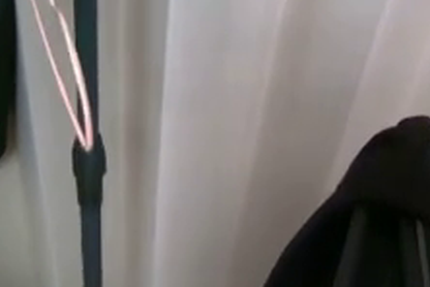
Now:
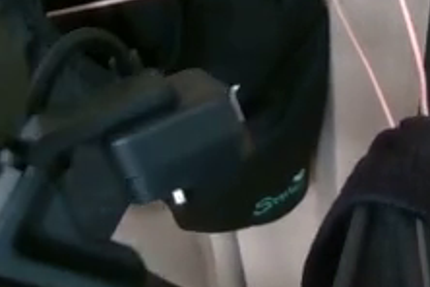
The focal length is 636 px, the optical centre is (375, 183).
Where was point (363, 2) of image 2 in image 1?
out of view
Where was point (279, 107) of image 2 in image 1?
out of view
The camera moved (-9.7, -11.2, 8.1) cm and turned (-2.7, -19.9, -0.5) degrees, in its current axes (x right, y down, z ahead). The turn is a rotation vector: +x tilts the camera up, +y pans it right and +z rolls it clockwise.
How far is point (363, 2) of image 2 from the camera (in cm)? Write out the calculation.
Same point in image 1: out of view, so can't triangulate
Depth ≈ 71.5 cm
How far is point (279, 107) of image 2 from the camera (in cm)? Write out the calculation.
Same point in image 1: out of view, so can't triangulate
Depth ≈ 78.0 cm
